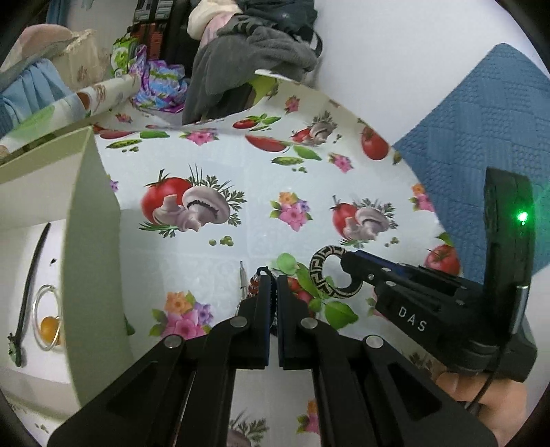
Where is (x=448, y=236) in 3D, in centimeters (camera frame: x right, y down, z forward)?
(25.2, 1.4, 22.6)

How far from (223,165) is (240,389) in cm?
25.4

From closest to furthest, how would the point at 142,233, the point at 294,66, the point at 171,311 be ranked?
the point at 171,311, the point at 142,233, the point at 294,66

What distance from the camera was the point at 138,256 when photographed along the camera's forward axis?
0.555 feet

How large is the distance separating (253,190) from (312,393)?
24.6 centimetres

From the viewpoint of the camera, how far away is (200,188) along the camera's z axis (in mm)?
231

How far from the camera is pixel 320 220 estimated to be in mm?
278

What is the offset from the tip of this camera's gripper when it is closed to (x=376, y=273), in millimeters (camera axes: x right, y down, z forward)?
(75, -2, 6)

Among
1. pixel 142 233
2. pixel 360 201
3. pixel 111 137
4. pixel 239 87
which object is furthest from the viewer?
pixel 239 87

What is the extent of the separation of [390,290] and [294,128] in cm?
45.7

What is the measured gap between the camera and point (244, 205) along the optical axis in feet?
0.80

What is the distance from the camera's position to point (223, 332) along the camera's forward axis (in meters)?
0.07

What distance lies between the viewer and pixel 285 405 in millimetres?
150

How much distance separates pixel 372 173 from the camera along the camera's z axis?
346 mm

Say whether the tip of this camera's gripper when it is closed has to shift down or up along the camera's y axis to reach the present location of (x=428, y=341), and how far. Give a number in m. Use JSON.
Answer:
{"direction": "down", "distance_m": 0.020}

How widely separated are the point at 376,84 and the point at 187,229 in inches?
24.40

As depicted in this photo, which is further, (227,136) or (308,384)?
(227,136)

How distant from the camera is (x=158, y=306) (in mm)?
156

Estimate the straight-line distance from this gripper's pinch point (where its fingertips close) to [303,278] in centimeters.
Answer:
10.6

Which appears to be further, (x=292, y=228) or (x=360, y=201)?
(x=360, y=201)

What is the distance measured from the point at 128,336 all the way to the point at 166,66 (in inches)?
54.99

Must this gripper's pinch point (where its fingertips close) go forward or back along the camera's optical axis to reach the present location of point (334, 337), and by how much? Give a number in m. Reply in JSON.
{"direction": "back", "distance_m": 0.064}

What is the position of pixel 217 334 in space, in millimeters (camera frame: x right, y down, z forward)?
(-20, 40, 69)

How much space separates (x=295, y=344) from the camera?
69 millimetres

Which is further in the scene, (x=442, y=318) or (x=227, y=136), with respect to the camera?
(x=227, y=136)

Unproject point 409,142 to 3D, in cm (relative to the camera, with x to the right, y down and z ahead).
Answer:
(26.5, -16.3, 32.2)

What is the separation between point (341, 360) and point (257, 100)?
2.161ft
